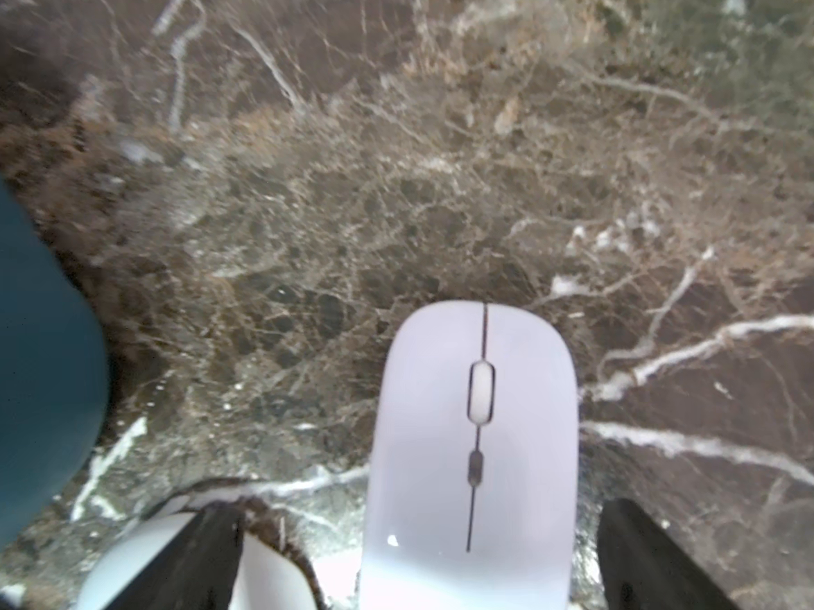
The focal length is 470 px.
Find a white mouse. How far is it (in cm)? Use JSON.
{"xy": [469, 545], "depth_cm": 12.5}
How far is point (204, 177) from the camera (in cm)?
16.2
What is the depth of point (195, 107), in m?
0.16
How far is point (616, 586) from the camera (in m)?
0.09
